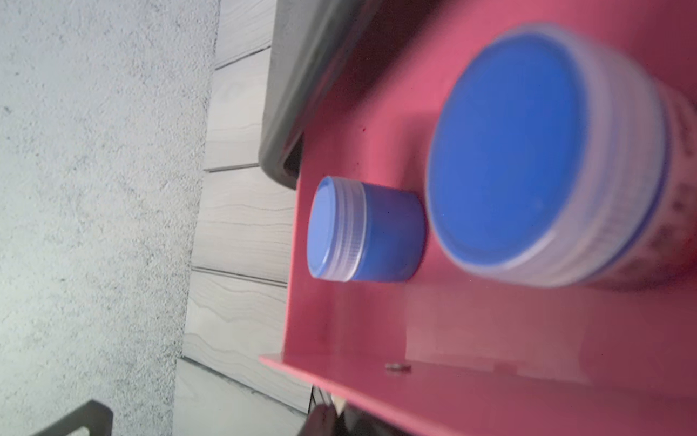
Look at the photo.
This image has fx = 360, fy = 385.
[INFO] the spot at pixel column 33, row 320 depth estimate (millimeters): 513
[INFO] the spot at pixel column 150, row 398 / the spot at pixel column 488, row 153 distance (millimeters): 659
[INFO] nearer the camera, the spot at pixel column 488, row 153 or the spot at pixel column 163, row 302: spot at pixel column 488, row 153
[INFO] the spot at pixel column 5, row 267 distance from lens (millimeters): 491
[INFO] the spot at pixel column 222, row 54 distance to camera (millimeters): 506
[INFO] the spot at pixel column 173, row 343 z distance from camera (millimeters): 575
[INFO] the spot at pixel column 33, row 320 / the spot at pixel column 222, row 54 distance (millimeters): 389
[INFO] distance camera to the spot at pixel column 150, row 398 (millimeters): 585
